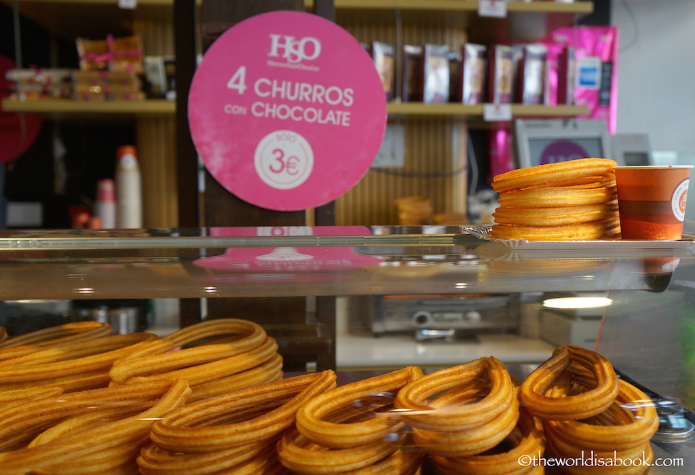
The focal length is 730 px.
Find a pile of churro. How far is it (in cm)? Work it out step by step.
Location: (558, 201)
Edges: (497, 208), (616, 196)
Apparent size = sqrt((616 - 497)^2 + (208 - 196)^2) = 120 px
True size ≈ 12.1 cm
Distance from the camera = focal length * true size / apparent size = 730 * 12.1 / 120 = 73.6 cm
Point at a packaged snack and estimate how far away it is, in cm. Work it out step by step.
Location: (588, 68)
Edges: (573, 27), (611, 132)
Apparent size = sqrt((611 - 573)^2 + (132 - 27)^2) = 112 px
True size ≈ 29.8 cm
Distance from the camera = focal length * true size / apparent size = 730 * 29.8 / 112 = 194.2 cm
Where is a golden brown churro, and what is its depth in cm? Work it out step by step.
Location: (201, 356)
Edges: (111, 368), (277, 347)
Apparent size = sqrt((277 - 111)^2 + (368 - 347)^2) = 167 px
True size ≈ 16.4 cm
Distance from the camera = focal length * true size / apparent size = 730 * 16.4 / 167 = 71.7 cm
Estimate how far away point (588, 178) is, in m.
0.743
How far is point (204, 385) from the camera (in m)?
0.702
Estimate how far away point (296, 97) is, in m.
0.917
